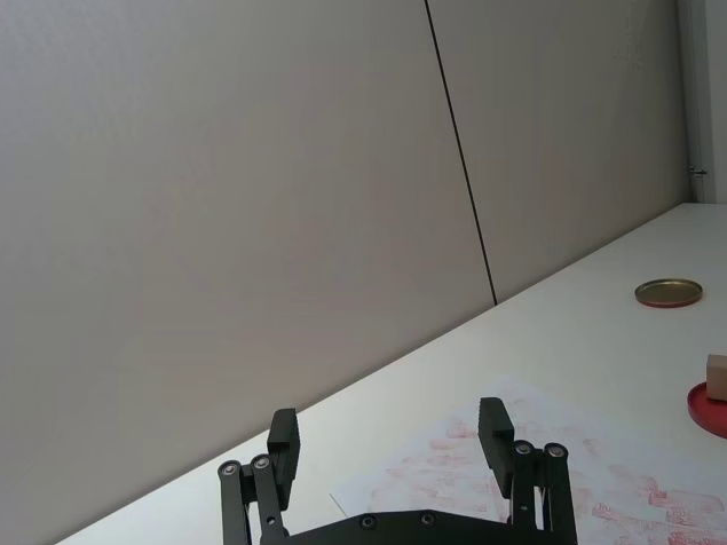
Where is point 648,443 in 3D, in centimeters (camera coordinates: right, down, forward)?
(21.1, 12.7, 33.1)

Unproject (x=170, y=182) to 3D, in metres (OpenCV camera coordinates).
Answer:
(-0.180, -0.084, 0.418)

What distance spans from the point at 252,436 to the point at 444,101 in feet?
1.468

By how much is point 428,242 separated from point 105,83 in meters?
0.373

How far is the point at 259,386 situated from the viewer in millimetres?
488

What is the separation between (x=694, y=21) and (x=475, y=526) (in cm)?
89.5

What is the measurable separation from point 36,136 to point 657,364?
57.6 centimetres

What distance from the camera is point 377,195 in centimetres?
52.0

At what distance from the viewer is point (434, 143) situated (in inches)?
21.47

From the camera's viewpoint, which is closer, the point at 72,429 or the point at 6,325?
the point at 6,325

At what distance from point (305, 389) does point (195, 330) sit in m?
0.142

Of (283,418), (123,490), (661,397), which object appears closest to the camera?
(283,418)

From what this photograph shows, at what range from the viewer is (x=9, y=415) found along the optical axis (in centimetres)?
38.6

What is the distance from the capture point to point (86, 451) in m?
0.418

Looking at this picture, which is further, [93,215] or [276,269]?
[276,269]

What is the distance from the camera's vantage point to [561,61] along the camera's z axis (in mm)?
620

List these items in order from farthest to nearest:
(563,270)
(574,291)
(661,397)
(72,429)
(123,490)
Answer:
(563,270) → (574,291) → (123,490) → (72,429) → (661,397)

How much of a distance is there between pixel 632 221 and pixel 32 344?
833 mm

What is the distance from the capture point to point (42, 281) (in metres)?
0.383

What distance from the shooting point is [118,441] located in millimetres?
430

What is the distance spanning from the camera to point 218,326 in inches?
18.05

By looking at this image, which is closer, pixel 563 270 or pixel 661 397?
pixel 661 397

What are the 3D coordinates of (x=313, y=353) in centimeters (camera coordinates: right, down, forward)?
(-5.7, 9.1, 51.2)
